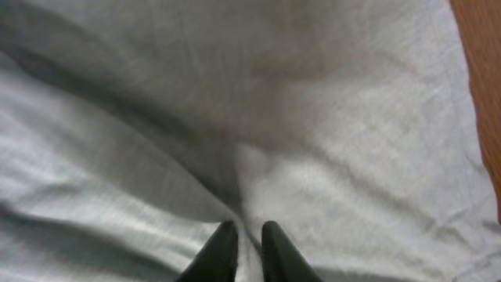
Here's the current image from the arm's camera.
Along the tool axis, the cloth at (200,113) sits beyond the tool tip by 3 cm.
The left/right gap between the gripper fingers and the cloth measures 2 cm to the left.
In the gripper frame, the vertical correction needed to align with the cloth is 4 cm up.
